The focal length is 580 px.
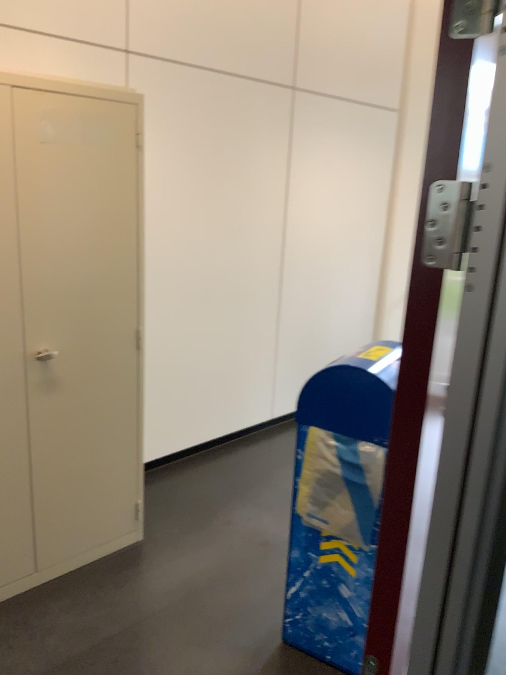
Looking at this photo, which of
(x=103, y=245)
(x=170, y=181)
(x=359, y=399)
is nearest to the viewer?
(x=359, y=399)

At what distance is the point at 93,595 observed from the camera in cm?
226

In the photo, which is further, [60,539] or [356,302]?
[356,302]

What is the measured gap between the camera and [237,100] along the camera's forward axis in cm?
310

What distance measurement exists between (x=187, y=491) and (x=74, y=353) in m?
1.17

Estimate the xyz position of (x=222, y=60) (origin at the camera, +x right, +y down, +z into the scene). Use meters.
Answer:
(-0.16, -1.43, 2.97)

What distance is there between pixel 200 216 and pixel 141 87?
72 cm

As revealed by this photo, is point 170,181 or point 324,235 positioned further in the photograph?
point 324,235

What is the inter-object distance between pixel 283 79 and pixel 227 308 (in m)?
1.35

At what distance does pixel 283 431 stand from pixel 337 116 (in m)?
2.08

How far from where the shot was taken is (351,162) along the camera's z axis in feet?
12.6

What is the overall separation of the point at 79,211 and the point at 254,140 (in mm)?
1469

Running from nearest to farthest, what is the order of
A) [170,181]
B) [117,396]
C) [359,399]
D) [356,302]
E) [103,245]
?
[359,399] < [103,245] < [117,396] < [170,181] < [356,302]

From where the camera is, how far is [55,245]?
2054 mm

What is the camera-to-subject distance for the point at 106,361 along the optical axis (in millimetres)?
2327

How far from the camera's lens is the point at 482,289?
780mm

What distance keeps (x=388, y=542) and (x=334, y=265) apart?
10.3 ft

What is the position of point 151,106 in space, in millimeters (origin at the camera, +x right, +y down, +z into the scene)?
(-471, -1078, 2677)

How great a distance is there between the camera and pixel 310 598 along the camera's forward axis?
2000 millimetres

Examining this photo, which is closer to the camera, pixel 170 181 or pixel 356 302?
pixel 170 181

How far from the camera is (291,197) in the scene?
357 cm

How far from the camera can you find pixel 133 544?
8.40 ft

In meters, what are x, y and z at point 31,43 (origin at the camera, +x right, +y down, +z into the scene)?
(-0.88, -1.16, 2.27)
